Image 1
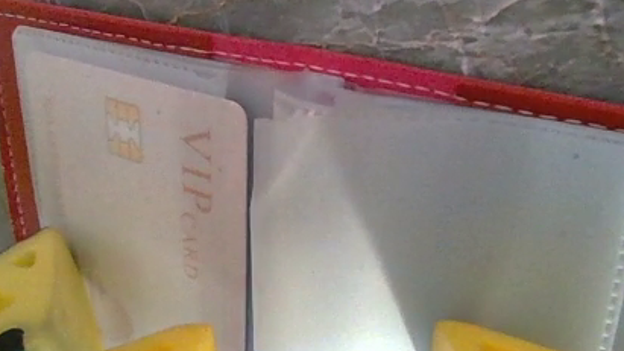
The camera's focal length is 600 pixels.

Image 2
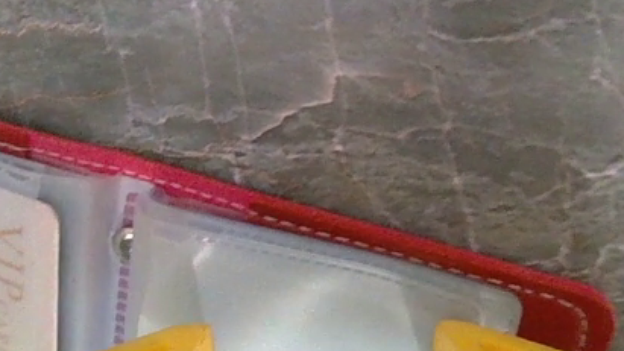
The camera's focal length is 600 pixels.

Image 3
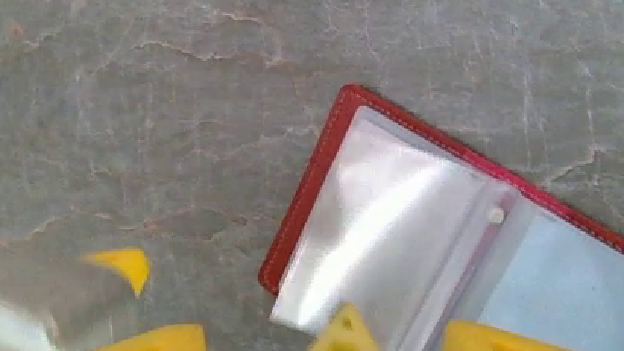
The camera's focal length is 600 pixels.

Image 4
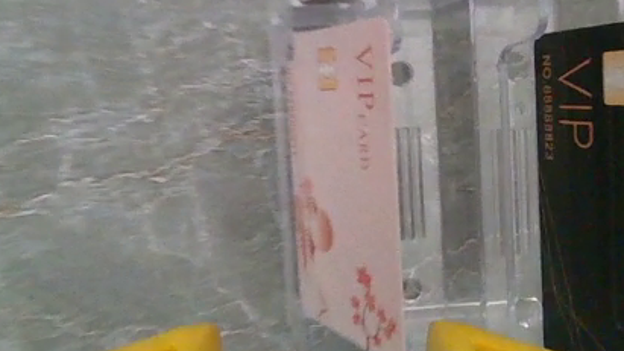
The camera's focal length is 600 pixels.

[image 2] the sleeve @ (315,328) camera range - 10 cm
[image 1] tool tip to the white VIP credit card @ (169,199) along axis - 3 cm
